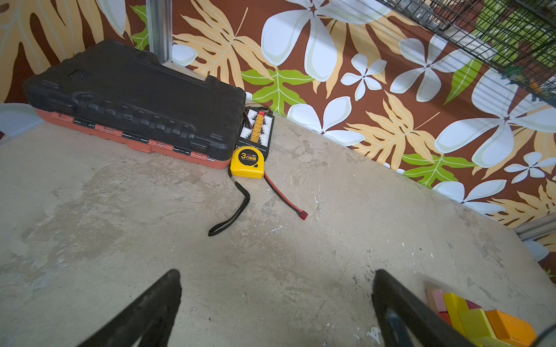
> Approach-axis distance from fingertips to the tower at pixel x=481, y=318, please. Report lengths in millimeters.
81mm
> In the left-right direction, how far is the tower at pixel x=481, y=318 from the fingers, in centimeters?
right: 26.9cm
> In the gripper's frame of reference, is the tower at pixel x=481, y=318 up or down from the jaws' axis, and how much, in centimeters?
down: 18.7cm
